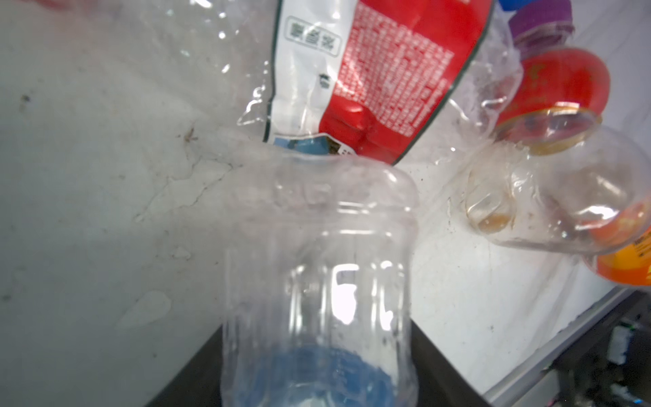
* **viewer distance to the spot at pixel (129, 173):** 8.6 cm.
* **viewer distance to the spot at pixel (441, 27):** 6.8 cm.
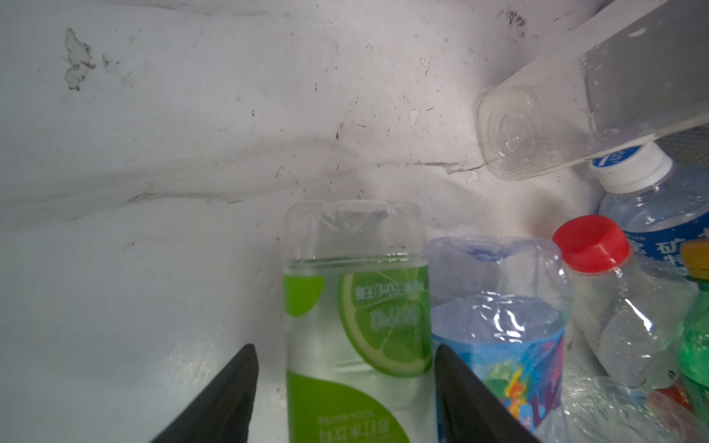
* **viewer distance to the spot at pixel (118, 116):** 12.0 cm.
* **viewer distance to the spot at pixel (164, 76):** 12.7 cm.
